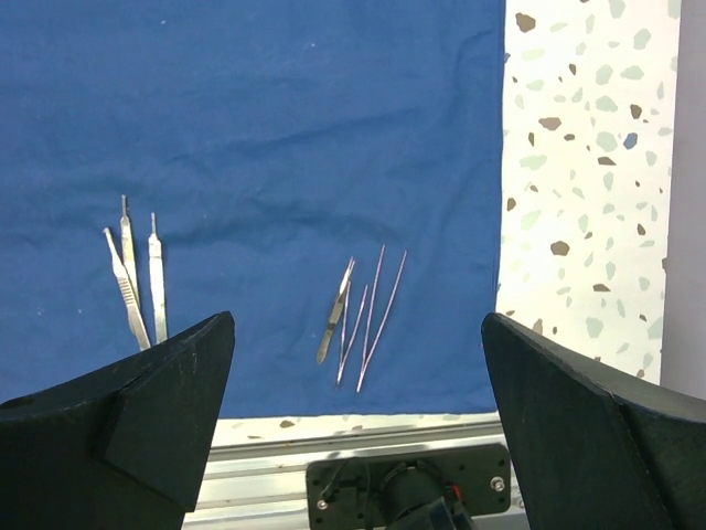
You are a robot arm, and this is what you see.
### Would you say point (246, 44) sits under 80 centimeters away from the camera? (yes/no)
yes

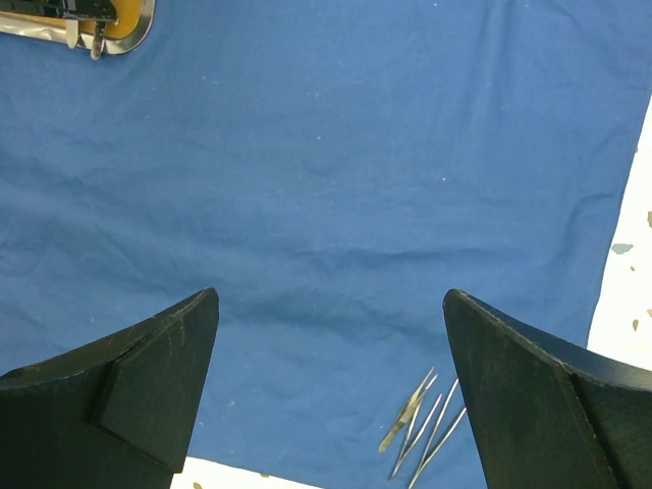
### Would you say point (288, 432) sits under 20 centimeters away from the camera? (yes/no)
no

